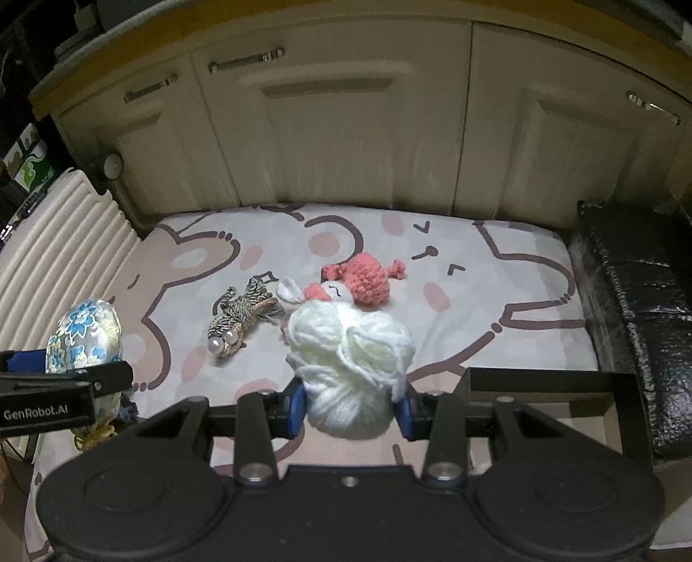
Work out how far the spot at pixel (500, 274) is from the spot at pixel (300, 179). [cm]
31.9 cm.
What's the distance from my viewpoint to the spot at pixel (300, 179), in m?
0.462 m.
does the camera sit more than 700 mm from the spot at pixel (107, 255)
Nope.
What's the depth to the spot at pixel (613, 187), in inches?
13.6 in.
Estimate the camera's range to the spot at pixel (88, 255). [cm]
40.7 cm.
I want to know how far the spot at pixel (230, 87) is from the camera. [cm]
34.0 cm.
